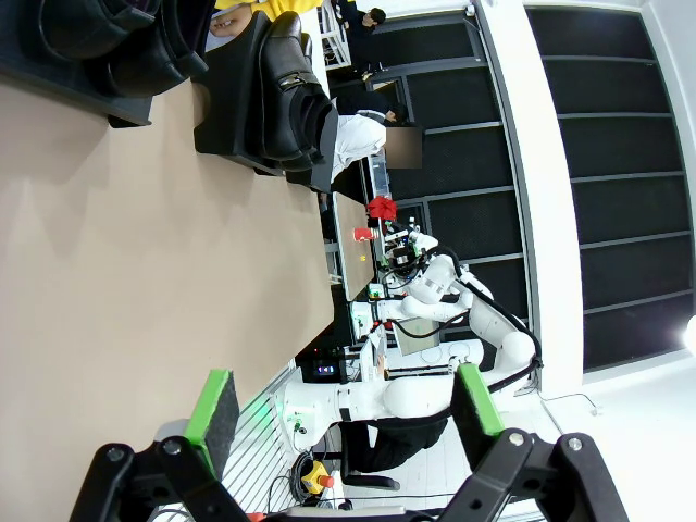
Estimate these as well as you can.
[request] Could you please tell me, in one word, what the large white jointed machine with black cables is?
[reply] Robot
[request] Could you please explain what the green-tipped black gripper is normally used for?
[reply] It is used for grasping and holding objects.
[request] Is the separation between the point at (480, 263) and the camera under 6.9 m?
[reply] yes
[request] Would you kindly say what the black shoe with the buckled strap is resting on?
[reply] A black stand
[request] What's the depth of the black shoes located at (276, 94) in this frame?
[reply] 0.54 m
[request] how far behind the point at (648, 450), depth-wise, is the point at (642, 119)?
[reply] 1.00 m
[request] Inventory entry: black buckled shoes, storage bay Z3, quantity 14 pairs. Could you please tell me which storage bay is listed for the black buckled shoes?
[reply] Storage bay Z3
